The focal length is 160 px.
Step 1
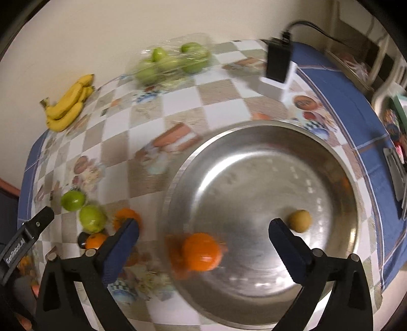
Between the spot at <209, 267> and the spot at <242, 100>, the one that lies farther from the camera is the spot at <242, 100>.
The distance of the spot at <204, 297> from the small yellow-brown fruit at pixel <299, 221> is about 5 inches.
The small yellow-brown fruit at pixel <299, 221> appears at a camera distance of 5 inches.
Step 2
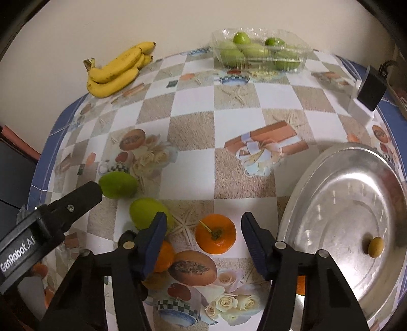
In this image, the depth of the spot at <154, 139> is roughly 8 inches.
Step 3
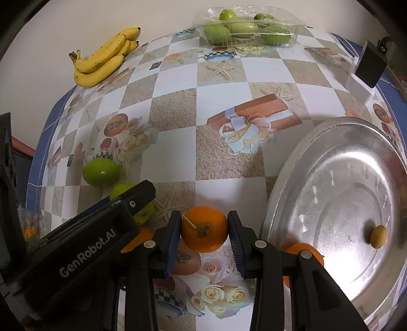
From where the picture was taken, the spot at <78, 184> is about 8 inches away.
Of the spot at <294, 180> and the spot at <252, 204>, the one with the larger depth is the spot at <252, 204>.
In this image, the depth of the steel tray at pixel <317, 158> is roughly 5 inches.
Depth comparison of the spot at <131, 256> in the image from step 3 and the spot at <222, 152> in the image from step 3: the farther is the spot at <222, 152> in the image from step 3.
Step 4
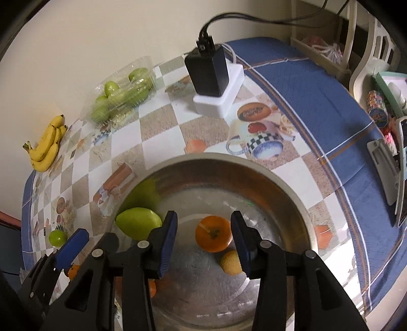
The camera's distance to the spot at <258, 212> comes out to 6 inches.
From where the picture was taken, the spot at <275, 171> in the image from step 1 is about 7 inches away.
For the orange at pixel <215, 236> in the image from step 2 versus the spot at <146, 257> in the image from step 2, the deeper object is the orange at pixel <215, 236> in the image from step 2.
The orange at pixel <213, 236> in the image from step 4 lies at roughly 5 inches from the camera.
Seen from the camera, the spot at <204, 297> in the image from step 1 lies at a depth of 5 inches.
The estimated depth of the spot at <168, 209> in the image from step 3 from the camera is 6 inches.
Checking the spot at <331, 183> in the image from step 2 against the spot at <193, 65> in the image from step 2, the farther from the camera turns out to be the spot at <193, 65> in the image from step 2.
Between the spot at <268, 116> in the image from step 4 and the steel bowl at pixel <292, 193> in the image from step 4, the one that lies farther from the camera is the spot at <268, 116> in the image from step 4.
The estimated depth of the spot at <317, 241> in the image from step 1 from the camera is 5 inches.
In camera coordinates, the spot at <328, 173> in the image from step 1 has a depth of 6 inches.
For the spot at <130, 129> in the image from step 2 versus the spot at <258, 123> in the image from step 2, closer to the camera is the spot at <258, 123> in the image from step 2.
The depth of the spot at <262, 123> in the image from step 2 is 7 inches.
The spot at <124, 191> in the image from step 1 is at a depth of 8 inches.
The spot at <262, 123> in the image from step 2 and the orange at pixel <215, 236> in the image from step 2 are 6 inches apart.
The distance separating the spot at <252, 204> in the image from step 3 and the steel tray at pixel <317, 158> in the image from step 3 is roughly 3 inches.
